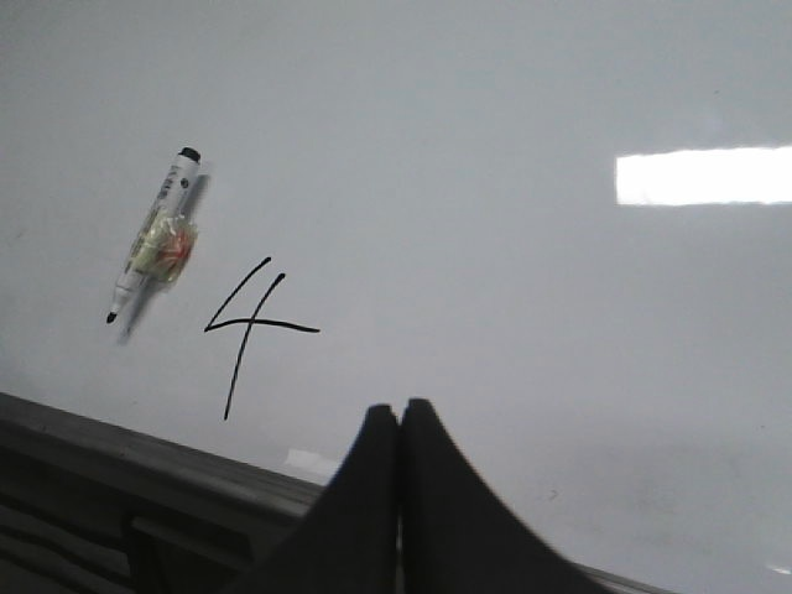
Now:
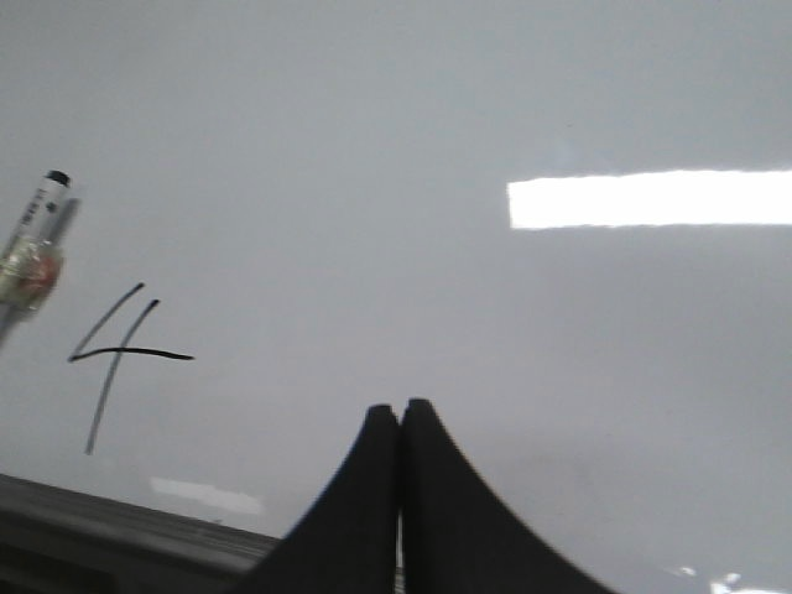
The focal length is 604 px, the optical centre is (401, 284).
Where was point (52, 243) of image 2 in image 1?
[186, 217]
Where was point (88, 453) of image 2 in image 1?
[225, 420]
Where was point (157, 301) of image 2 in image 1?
[283, 274]
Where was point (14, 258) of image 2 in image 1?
[153, 231]
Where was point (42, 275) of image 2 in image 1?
[178, 248]
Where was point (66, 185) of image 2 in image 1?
[197, 161]
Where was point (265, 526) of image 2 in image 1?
hidden
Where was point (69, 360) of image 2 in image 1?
[205, 330]
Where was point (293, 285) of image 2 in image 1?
[415, 261]
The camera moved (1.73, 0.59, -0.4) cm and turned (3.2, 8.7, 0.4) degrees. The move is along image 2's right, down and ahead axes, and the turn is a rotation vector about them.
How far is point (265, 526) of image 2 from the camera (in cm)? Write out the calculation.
Match in image 1: hidden, so can't triangulate
Depth by eye ~ 29.7 cm
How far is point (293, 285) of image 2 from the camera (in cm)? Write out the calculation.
Match in image 1: (415, 261)
Lens distortion: small
With the camera's turn undone = (415, 261) rotated by (-3.2, -8.7, -0.4) degrees = (323, 295)
Shift in x = 323 - 293 = 30 px
Pixels from centre = 323 - 401 = -78 px
Depth = (focal length * move right - pixels from centre * move ahead) / shift = (604 * 1.73 - (-78) * (-0.4)) / 30 = (1044.92 - 31.2) / 30 = 1013.72 / 30 = 33.8 cm
